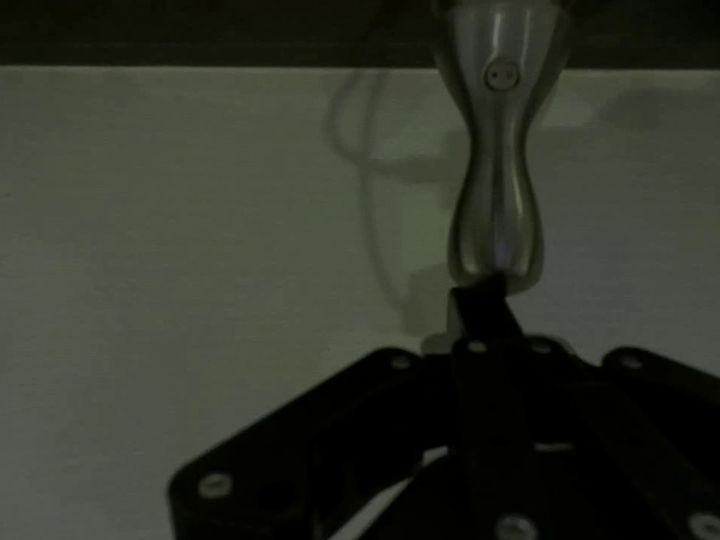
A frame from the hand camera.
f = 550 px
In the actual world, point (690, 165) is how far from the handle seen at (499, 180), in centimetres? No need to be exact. 18 cm
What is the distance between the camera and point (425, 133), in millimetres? 304 mm
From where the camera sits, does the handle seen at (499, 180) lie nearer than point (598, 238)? yes
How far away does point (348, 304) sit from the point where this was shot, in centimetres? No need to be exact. 30 cm
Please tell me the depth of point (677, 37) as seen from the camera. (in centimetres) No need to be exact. 26 cm
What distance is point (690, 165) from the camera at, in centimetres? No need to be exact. 28 cm
